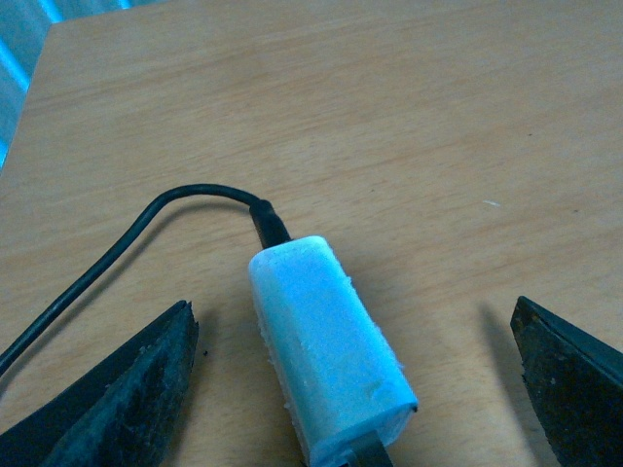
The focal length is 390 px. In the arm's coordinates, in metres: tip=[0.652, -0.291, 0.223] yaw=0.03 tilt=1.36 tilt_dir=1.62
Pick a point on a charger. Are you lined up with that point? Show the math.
Charger: pixel (331, 355)
Where the gripper would land if lowered vertically: (345, 320)
Offset right in the image ≈ -0.004 m
Offset up in the image ≈ -0.014 m
Image right, in the arm's axes = (cos(yaw), sin(yaw)) = (cos(0.03), sin(0.03)) = (1.000, 0.030)
Image up, in the arm's axes = (-sin(yaw), cos(yaw)) = (-0.030, 1.000)
Move = offset right * image right + offset up * image up = -0.004 * (1.000, 0.030) + (-0.014) * (-0.030, 1.000) = (-0.004, -0.014) m
Goal = tip + move = (0.652, -0.291) + (-0.004, -0.014) = (0.648, -0.305) m
Distance to move = sqrt((-0.004)^2 + (-0.014)^2) = 0.015 m
Lined up (within 0.02 m)? 0.015 < 0.02, so yes
